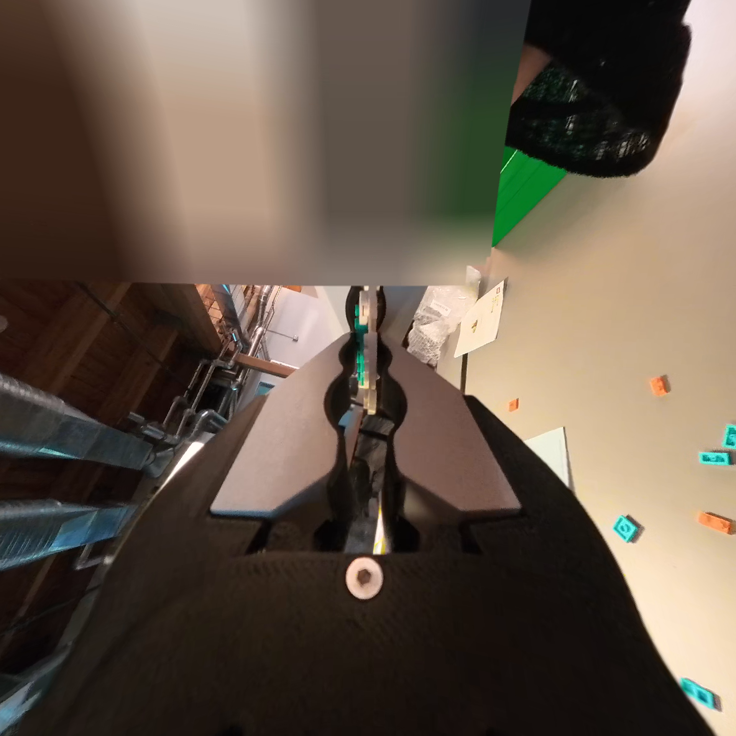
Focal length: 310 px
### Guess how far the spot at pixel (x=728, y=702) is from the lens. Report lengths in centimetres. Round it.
about 19 cm

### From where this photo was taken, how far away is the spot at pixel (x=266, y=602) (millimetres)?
about 47 mm

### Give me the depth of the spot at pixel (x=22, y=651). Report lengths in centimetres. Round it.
about 297 cm

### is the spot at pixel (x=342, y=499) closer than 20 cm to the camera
yes

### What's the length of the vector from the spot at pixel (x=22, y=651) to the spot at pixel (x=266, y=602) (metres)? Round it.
about 5.16 m

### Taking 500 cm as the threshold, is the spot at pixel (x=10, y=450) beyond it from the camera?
no

